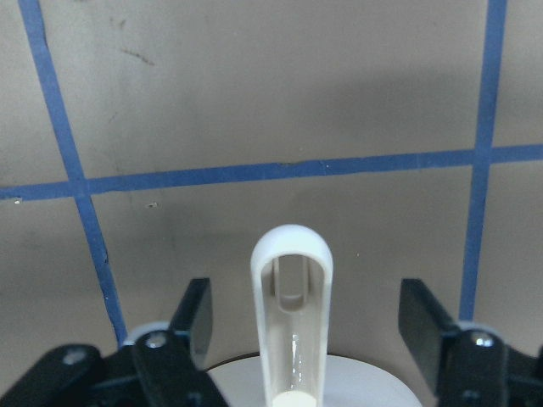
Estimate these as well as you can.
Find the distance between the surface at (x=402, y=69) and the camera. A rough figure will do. About 21 centimeters
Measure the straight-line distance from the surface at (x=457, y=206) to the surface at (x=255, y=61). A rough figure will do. About 14 centimeters
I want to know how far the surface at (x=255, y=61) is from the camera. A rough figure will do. About 21 centimeters
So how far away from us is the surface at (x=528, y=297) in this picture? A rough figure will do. About 25 centimeters
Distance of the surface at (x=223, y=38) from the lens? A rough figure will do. About 21 centimeters
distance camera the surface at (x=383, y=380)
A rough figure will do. About 26 centimeters
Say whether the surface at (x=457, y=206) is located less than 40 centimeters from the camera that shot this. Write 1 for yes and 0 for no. 1
